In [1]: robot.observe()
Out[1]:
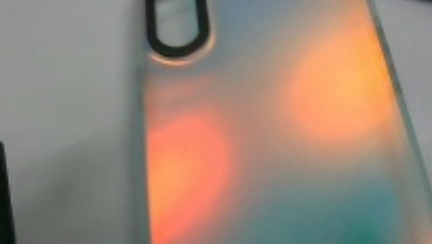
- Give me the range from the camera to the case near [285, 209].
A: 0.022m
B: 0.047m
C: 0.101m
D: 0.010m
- C
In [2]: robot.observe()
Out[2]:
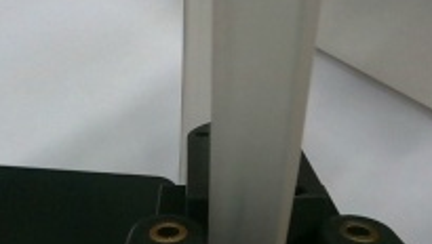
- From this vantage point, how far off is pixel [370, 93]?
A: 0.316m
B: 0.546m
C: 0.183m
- A
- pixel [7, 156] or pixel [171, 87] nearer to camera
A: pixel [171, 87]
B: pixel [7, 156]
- B
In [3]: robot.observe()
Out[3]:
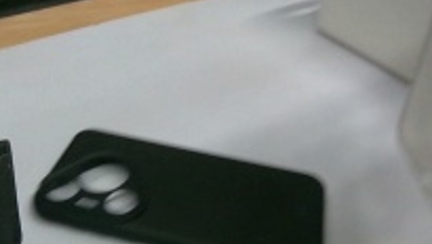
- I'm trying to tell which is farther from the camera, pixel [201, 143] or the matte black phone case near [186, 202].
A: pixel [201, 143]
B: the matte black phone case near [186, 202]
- A
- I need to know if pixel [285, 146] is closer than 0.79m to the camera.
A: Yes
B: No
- A
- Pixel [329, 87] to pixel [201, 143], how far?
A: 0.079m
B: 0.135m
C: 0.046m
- B
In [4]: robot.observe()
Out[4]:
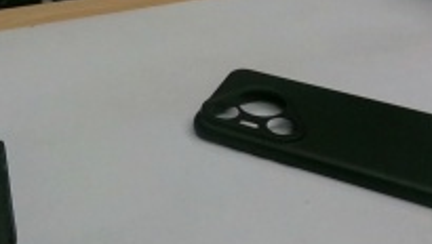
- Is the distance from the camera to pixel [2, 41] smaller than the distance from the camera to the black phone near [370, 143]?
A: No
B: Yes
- A
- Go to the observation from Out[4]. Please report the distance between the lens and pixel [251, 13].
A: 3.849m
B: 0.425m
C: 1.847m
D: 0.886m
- B
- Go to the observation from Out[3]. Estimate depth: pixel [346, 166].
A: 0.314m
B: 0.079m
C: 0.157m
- A
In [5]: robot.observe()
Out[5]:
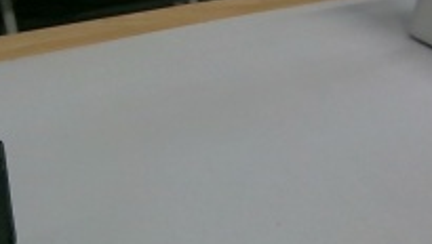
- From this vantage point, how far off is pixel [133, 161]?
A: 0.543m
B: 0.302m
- B
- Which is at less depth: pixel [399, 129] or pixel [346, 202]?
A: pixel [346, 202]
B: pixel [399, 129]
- A
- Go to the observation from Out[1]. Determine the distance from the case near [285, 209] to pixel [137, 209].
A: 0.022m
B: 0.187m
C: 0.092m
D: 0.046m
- D
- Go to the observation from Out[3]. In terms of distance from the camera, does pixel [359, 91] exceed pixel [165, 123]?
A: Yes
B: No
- A
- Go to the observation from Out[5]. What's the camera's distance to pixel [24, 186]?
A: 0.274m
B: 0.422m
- A
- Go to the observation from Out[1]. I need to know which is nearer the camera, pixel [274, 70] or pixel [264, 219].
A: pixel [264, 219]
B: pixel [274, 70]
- A
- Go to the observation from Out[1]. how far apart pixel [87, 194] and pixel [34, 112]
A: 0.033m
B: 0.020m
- A
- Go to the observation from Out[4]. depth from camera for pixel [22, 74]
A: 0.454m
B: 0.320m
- B
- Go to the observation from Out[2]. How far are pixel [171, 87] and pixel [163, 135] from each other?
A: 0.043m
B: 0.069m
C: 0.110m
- A
